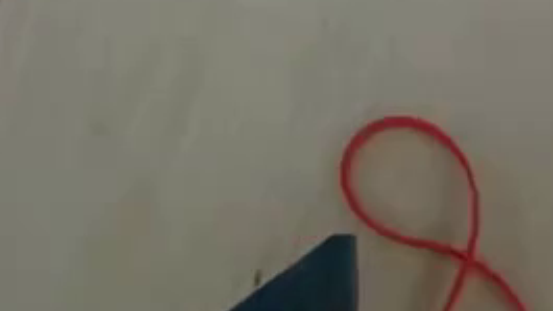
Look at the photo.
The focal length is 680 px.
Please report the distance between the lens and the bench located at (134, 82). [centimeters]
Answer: ~14.8 cm.
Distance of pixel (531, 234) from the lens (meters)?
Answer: ~0.132 m.
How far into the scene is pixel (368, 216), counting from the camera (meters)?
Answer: ~0.138 m.
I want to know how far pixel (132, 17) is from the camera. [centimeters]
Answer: ~14.9 cm.
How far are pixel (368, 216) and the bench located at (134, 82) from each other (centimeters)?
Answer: ~5.6 cm.
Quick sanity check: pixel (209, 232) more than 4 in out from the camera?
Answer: Yes.
